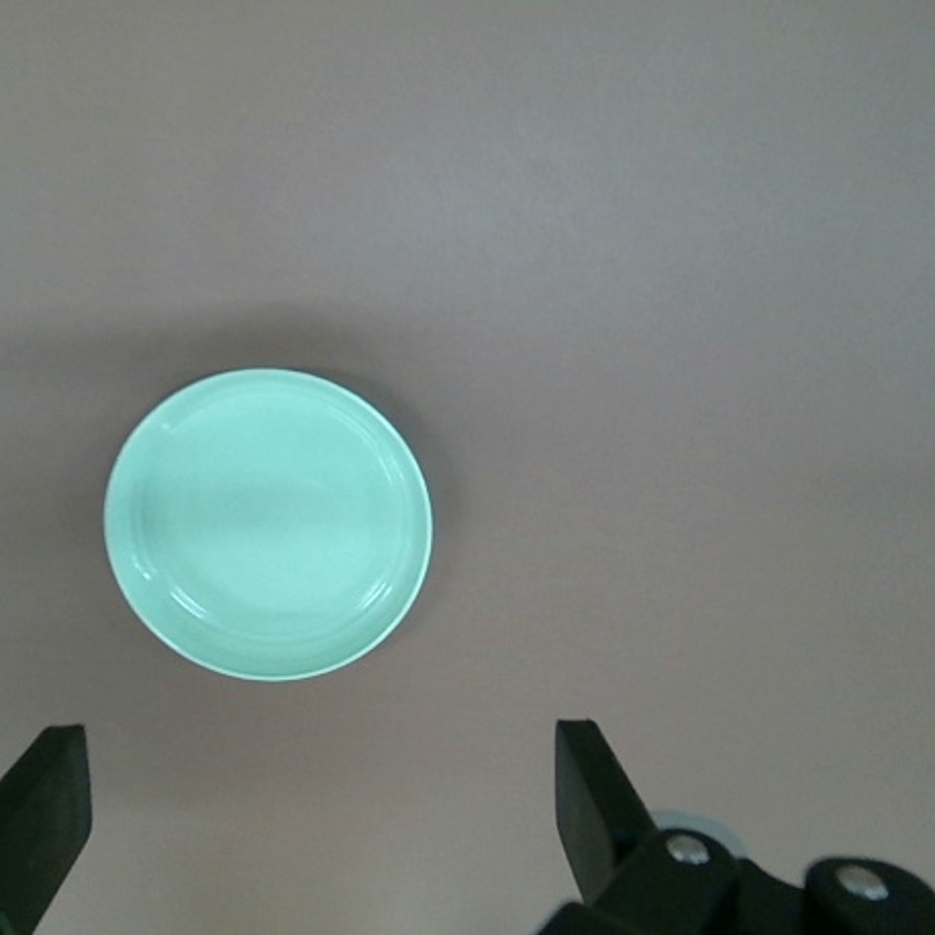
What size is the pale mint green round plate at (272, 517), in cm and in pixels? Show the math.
True span: about 19.6 cm
Edges: (105, 524), (429, 524)
Apparent span = 429 - 105 = 324 px
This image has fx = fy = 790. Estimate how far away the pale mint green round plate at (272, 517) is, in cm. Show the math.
Distance from the camera = focal length * true span / apparent span = 790 * 19.6 / 324 = 47.8 cm
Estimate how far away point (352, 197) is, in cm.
46.0
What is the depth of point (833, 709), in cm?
52.8
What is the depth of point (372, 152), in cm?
45.5
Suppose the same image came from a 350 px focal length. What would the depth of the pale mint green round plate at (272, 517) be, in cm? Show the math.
Distance from the camera = focal length * true span / apparent span = 350 * 19.6 / 324 = 21.2 cm
